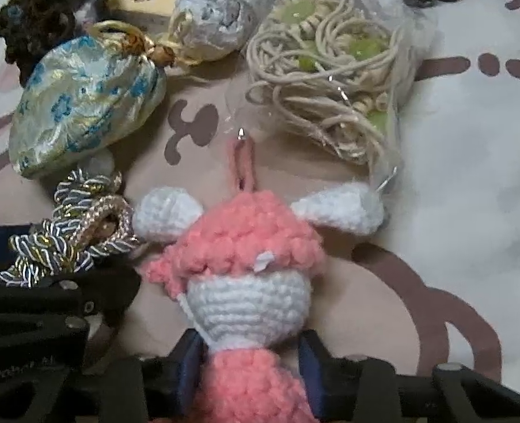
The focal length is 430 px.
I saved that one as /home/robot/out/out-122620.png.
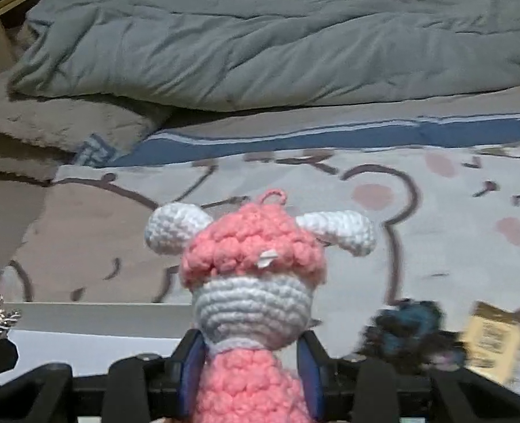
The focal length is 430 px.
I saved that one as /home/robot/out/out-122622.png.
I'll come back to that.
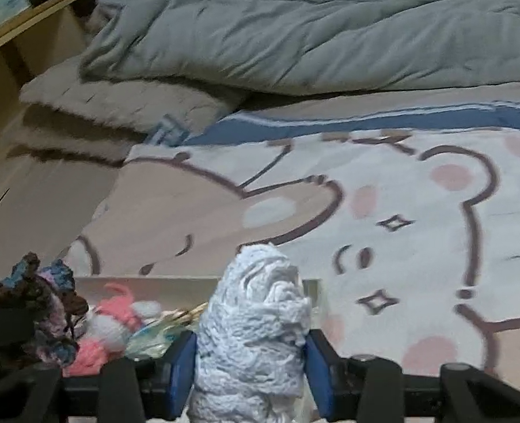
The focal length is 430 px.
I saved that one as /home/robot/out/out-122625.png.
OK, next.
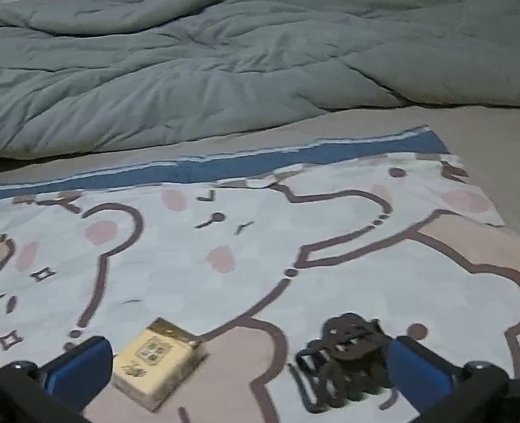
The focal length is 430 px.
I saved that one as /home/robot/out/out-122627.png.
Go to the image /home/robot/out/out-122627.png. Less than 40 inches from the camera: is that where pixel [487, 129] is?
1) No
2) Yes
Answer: 2
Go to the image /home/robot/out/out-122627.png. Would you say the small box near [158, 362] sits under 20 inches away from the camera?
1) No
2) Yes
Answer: 2
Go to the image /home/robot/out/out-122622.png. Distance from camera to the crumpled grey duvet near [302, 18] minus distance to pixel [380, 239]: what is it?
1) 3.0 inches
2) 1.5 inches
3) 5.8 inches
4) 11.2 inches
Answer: 4
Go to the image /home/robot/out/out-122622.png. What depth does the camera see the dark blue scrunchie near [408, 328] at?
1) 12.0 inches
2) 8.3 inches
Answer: 1
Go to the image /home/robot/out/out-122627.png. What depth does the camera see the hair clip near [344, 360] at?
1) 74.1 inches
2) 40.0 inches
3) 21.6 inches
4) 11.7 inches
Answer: 4
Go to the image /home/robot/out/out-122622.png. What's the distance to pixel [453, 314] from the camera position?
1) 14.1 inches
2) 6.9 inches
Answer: 1
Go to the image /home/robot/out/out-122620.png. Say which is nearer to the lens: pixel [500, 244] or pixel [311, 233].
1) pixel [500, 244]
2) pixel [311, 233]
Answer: 2
